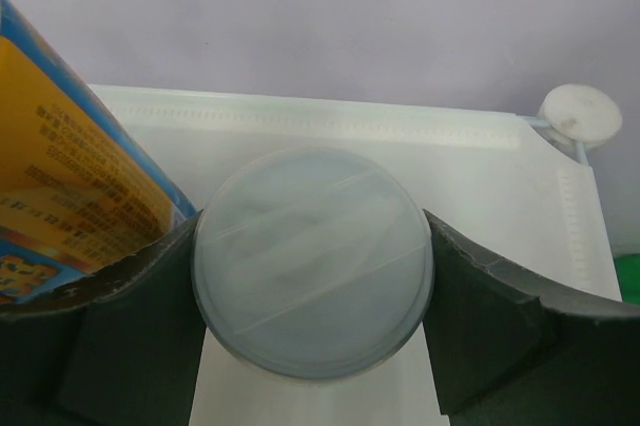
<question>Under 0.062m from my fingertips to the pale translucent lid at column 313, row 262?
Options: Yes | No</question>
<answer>Yes</answer>
